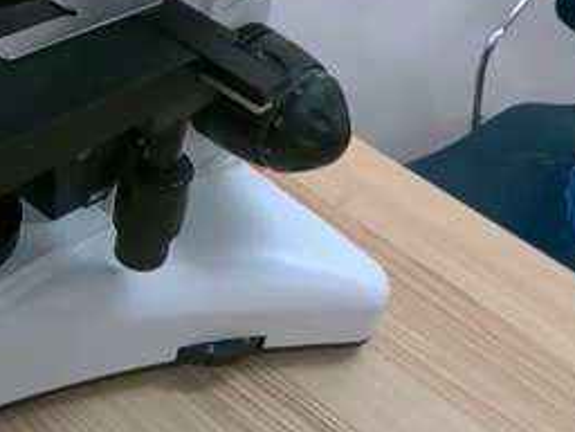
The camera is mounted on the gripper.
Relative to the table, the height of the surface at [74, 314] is two inches.
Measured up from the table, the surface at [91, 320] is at two inches.
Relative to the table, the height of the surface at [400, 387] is zero inches.
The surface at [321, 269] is two inches above the table.
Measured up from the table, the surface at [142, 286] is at two inches.
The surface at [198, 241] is two inches above the table.
